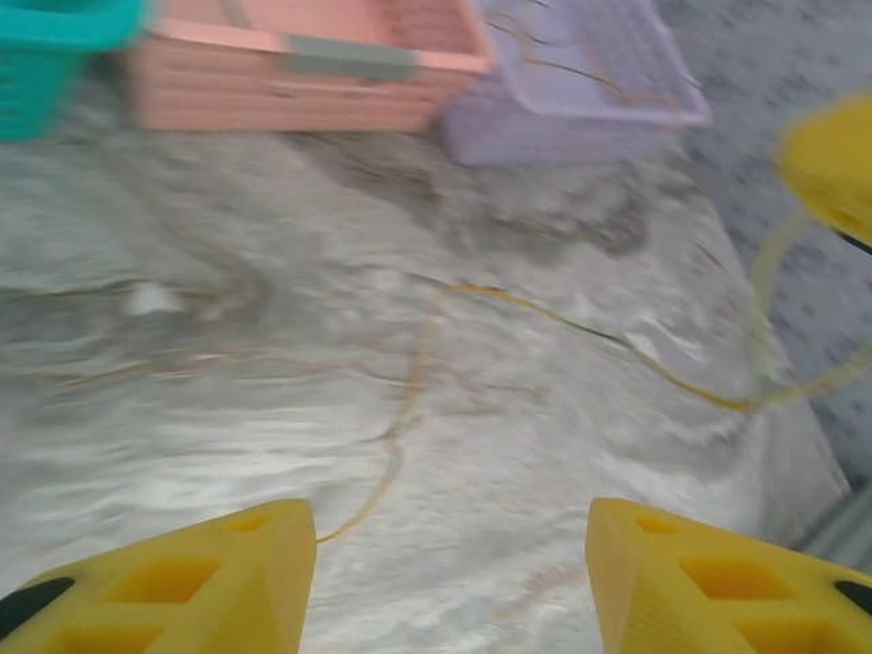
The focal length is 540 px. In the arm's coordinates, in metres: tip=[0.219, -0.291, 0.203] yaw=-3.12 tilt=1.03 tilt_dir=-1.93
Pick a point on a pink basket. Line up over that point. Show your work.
Pink basket: pixel (222, 64)
Where the gripper would land: (228, 573)
Error right in the image ≈ -0.055 m
Error up in the image ≈ 0.213 m
Image right, in the arm's axes = (cos(yaw), sin(yaw)) = (cos(-3.12), sin(-3.12)) = (-1.000, -0.022)
Image up, in the arm's axes = (-sin(yaw), cos(yaw)) = (0.022, -1.000)
Move = error right × image right + error up × image up = -0.055 × (-1.000, -0.022) + 0.213 × (0.022, -1.000) = (0.060, -0.212) m
New position = tip + move = (0.219, -0.291) + (0.060, -0.212) = (0.279, -0.503) m
Length of the move = √(0.060² + (-0.212)²) = 0.220 m
Already lined up (within 0.02 m)? 0.220 ≥ 0.02, so no
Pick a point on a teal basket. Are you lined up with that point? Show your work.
Teal basket: pixel (49, 37)
Where the gripper would land: (228, 573)
Error right in the image ≈ -0.105 m
Error up in the image ≈ 0.152 m
Image right, in the arm's axes = (cos(yaw), sin(yaw)) = (cos(-3.12), sin(-3.12)) = (-1.000, -0.022)
Image up, in the arm's axes = (-sin(yaw), cos(yaw)) = (0.022, -1.000)
Move = error right × image right + error up × image up = -0.105 × (-1.000, -0.022) + 0.152 × (0.022, -1.000) = (0.108, -0.150) m
New position = tip + move = (0.219, -0.291) + (0.108, -0.150) = (0.327, -0.441) m
Length of the move = √(0.108² + (-0.150)²) = 0.185 m
Lined up (within 0.02 m)? 0.185 ≥ 0.02, so no
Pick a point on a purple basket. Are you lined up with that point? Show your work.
Purple basket: pixel (527, 112)
Where the gripper would land: (228, 573)
Error right in the image ≈ 0.120 m
Error up in the image ≈ 0.269 m
Image right, in the arm's axes = (cos(yaw), sin(yaw)) = (cos(-3.12), sin(-3.12)) = (-1.000, -0.022)
Image up, in the arm's axes = (-sin(yaw), cos(yaw)) = (0.022, -1.000)
Move = error right × image right + error up × image up = 0.120 × (-1.000, -0.022) + 0.269 × (0.022, -1.000) = (-0.114, -0.272) m
New position = tip + move = (0.219, -0.291) + (-0.114, -0.272) = (0.105, -0.563) m
Length of the move = √((-0.114)² + (-0.272)²) = 0.295 m
Lined up (within 0.02 m)? 0.295 ≥ 0.02, so no
